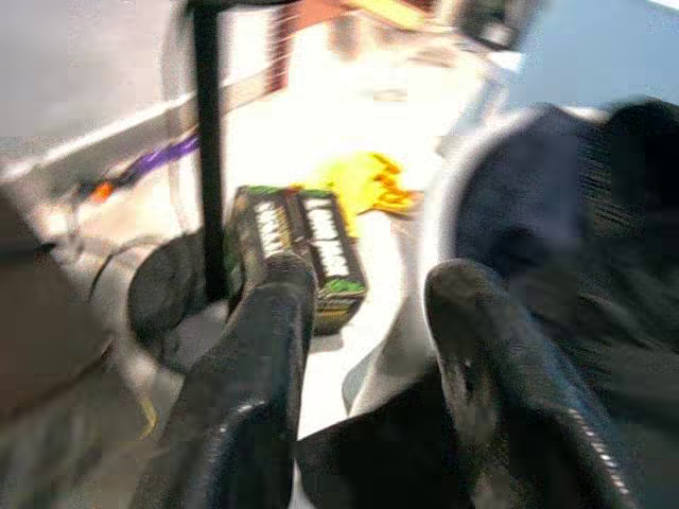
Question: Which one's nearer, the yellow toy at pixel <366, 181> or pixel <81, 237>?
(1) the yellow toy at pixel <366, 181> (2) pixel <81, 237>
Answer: (2)

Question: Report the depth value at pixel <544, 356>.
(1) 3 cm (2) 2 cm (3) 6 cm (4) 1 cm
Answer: (3)

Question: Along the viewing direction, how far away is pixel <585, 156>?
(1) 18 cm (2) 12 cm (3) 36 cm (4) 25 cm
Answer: (4)

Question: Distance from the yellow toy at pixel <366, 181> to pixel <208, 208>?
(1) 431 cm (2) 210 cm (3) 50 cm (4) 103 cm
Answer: (3)

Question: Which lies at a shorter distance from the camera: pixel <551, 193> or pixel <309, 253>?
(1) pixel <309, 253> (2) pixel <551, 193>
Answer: (2)

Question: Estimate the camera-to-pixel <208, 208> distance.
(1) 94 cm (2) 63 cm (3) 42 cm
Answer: (2)

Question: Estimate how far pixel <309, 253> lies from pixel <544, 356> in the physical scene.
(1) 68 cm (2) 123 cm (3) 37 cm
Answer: (1)

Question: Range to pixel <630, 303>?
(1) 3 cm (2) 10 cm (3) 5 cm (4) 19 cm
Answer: (4)

